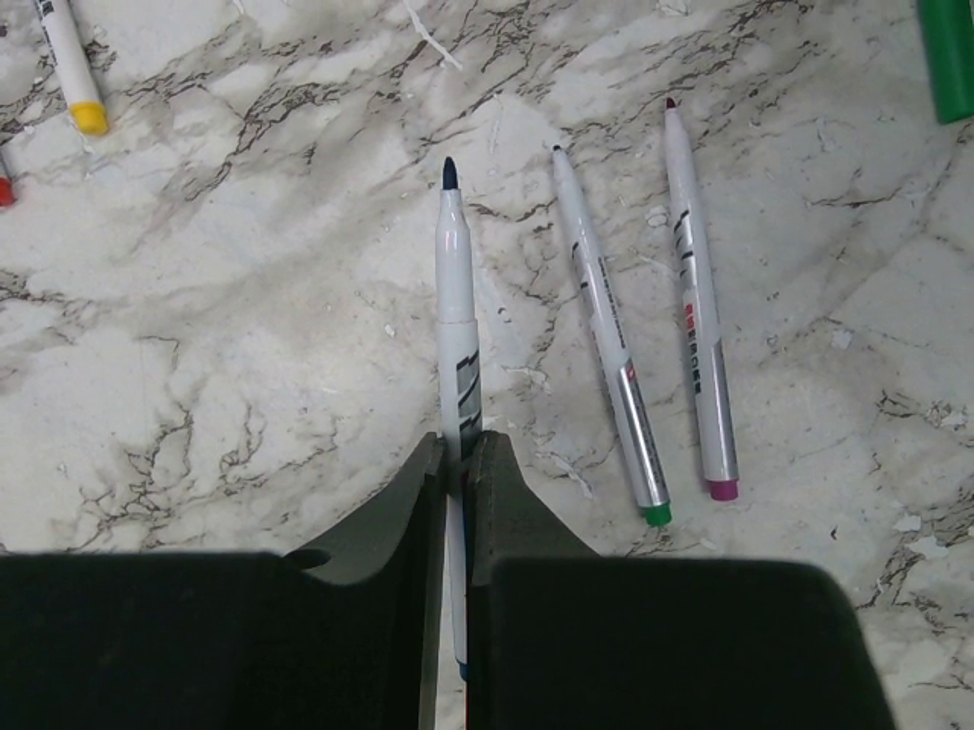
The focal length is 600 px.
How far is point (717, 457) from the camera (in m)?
0.196
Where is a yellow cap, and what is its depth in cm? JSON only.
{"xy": [89, 114], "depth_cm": 20.3}
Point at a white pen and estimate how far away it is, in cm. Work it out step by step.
Location: (641, 455)
Edges: (558, 146), (659, 525)
Size in the image = sqrt((659 - 558)^2 + (525 - 146)^2) = 392 px
Real size ≈ 12.9 cm
Distance from the camera = focal length * real size / size in the image = 600 * 12.9 / 392 = 19.7 cm
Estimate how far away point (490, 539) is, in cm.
8.3
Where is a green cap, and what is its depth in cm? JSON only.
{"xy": [941, 52], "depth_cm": 18.0}
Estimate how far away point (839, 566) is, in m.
0.203
